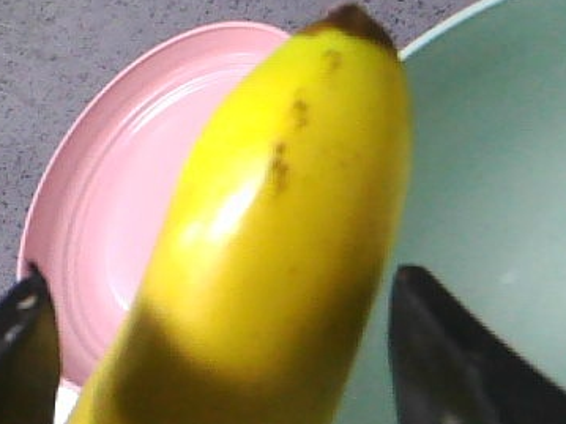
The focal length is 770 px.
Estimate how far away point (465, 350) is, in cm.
8.8
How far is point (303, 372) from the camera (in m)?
0.11
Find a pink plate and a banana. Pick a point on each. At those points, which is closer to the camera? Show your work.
Pink plate: pixel (98, 210), depth ≈ 43.0 cm
Banana: pixel (202, 412), depth ≈ 11.0 cm
Compare the depths: 11.0 < 43.0
Closer to the camera: banana
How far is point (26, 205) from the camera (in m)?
0.48
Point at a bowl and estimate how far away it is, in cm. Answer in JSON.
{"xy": [557, 212], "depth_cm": 25.3}
